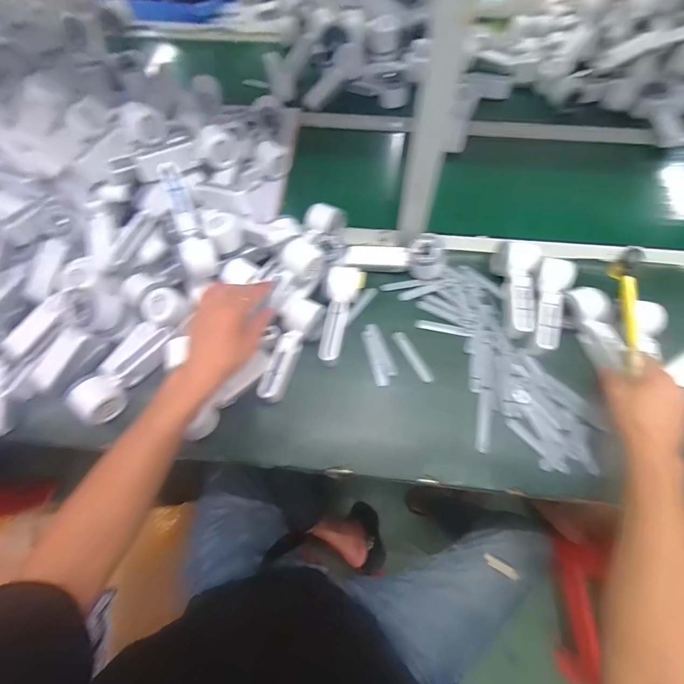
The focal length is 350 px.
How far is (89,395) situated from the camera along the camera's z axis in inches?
19.43

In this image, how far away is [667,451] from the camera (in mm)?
387

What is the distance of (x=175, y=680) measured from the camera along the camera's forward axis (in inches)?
16.70

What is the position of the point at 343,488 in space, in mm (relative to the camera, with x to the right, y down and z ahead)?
(6, 468, 1111)

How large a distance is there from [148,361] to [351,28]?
838 millimetres

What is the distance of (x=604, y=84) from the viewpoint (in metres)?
0.79

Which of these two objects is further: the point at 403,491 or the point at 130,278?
the point at 403,491

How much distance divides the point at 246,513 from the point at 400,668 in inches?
12.87

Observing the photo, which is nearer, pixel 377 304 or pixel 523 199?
pixel 377 304

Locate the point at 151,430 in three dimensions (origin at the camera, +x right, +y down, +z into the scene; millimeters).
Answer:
(-203, 94, 372)

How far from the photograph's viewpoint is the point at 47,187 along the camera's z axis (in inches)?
21.87

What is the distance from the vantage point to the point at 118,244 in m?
0.56

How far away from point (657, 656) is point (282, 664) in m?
0.44

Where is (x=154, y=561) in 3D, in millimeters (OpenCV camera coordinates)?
(-372, 437, 694)

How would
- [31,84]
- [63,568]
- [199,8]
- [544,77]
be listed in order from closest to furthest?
[63,568] → [31,84] → [544,77] → [199,8]

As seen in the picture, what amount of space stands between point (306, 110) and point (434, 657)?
105.3 cm

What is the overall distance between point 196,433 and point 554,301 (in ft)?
1.85

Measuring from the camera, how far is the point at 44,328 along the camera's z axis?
1.648 feet

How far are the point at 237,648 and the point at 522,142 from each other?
42.62 inches

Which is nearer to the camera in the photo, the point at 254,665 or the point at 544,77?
the point at 254,665

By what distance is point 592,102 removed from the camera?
31.77 inches

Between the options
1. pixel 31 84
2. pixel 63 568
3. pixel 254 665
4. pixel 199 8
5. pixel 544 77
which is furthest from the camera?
pixel 199 8

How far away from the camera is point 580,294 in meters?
0.55
